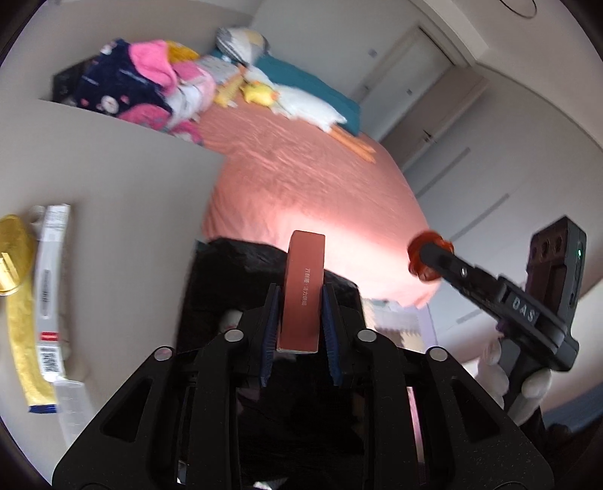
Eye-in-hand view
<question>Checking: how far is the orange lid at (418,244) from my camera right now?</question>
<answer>The orange lid at (418,244) sits about 17.0 centimetres away.</answer>
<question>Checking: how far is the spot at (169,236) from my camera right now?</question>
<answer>The spot at (169,236) sits about 22.8 centimetres away.</answer>
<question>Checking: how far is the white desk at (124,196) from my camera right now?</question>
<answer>The white desk at (124,196) sits about 21.5 centimetres away.</answer>
